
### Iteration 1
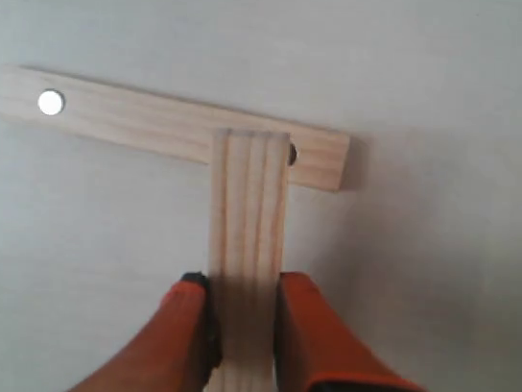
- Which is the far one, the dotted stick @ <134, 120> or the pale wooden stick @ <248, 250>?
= dotted stick
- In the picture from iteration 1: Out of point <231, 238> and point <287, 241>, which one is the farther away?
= point <287, 241>
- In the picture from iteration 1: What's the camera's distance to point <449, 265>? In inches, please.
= 5.8

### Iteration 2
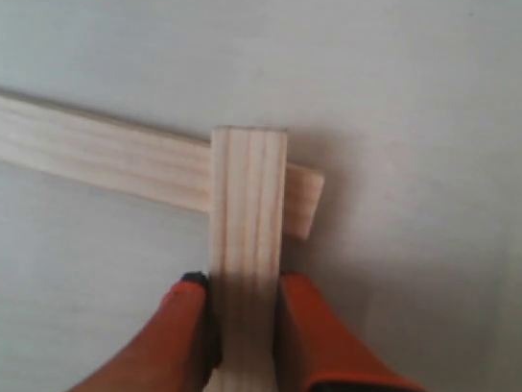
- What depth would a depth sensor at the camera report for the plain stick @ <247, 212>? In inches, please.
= 4.3

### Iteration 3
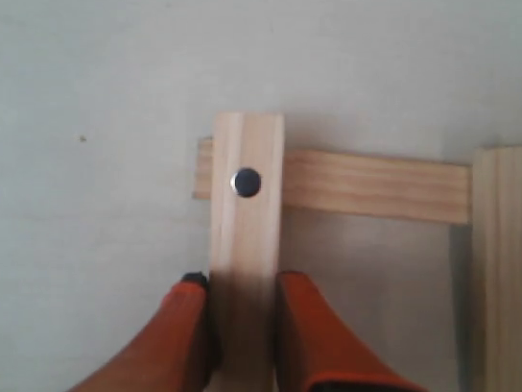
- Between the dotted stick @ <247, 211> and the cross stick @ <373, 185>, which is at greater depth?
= cross stick
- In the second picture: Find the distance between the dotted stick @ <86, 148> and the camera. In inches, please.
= 4.7
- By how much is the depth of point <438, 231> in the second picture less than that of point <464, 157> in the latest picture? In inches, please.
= 0.9
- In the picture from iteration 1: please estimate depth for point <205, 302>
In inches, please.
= 3.9
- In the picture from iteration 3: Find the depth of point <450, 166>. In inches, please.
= 5.6
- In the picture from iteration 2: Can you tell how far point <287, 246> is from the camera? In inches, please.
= 5.2
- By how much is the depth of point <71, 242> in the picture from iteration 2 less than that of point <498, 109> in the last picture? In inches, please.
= 0.8
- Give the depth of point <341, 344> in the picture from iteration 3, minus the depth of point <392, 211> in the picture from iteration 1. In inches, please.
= -2.6
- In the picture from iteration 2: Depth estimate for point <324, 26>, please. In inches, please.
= 4.9
